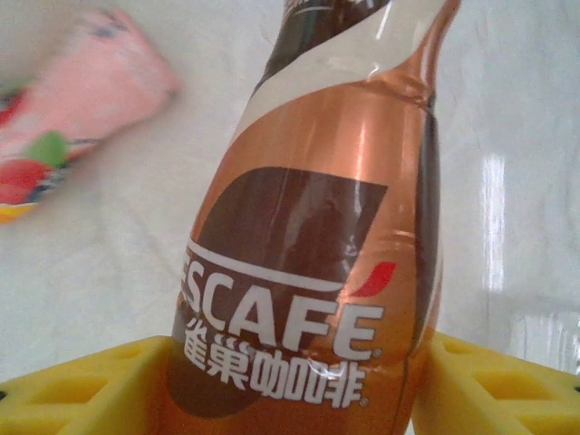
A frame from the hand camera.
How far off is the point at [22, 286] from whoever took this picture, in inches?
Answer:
The depth is 10.2 inches.
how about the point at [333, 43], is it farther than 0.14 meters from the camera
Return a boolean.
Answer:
False
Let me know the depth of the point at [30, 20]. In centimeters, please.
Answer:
Around 24.3 centimeters.
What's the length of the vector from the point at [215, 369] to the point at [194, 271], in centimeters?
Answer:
~1.7 centimeters
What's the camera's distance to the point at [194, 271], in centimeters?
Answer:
Somewhere near 6.5 centimeters.
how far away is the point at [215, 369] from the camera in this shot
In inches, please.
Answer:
The point at [215, 369] sits about 2.4 inches away.
